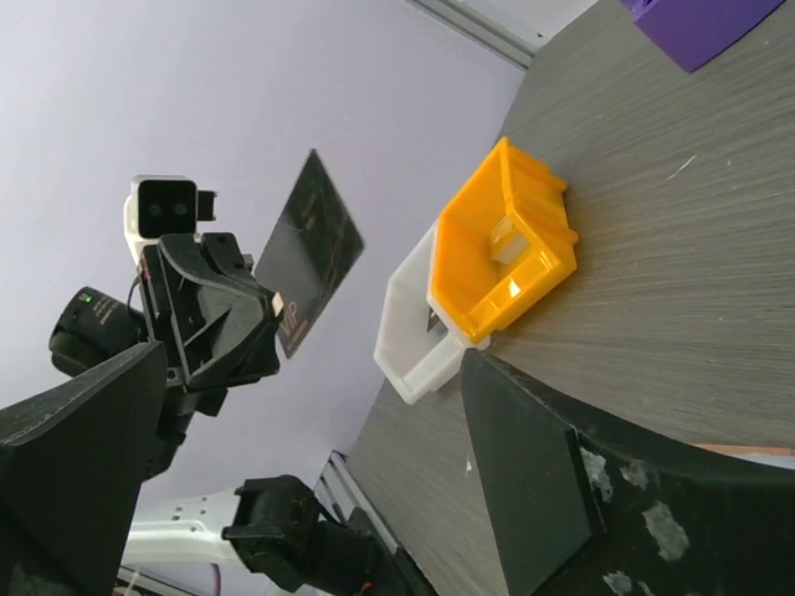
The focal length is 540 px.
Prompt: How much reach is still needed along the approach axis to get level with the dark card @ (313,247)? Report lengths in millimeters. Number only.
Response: 77

